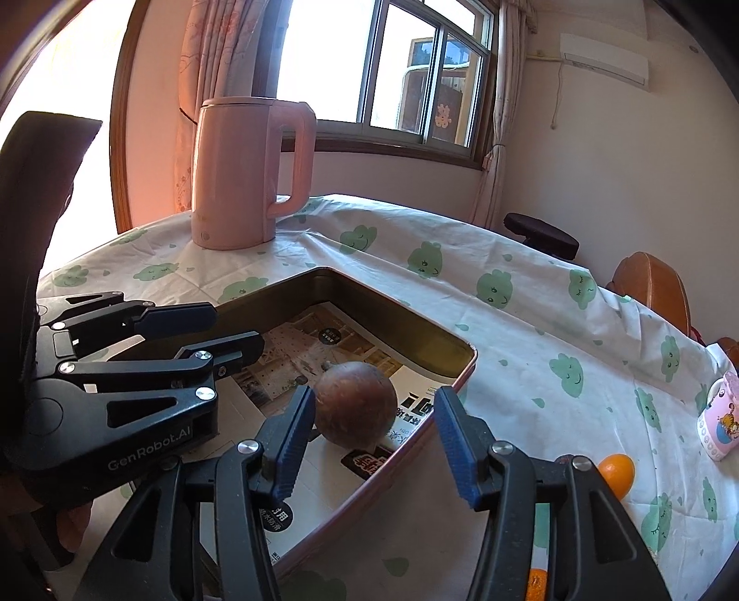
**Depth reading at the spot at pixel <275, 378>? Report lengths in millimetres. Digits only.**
190

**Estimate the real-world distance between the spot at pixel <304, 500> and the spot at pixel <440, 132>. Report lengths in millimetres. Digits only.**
2139

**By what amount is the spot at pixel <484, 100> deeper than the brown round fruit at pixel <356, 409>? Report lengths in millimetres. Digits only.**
1465

